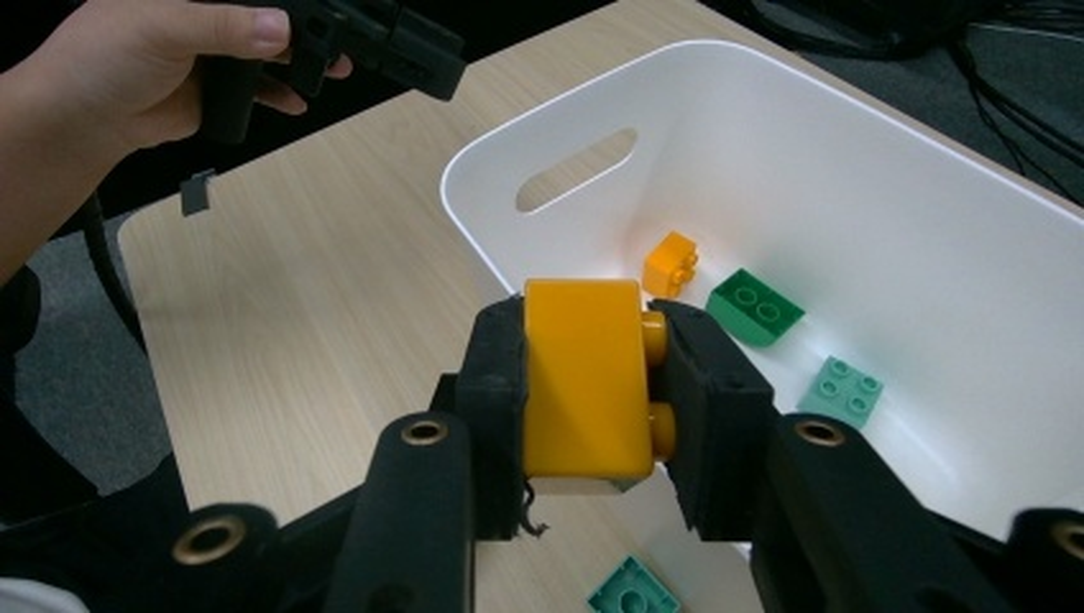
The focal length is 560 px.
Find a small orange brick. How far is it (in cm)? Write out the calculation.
Pixel: (671, 264)
Endpoints: (650, 295), (689, 237)
Size in pixels = √((689 - 650)² + (295 - 237)²) = 70 px
Physical size ≈ 4.3 cm
Depth = focal length · physical size / size in pixels = 560 · 4.3 / 70 = 34.4 cm
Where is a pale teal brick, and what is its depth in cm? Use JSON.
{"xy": [842, 389], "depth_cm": 30.0}
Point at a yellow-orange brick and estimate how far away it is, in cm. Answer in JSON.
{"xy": [584, 381], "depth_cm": 9.1}
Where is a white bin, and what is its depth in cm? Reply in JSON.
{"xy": [898, 167], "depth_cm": 24.7}
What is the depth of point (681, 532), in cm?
19.2
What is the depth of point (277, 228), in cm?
44.1
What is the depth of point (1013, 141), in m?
1.325
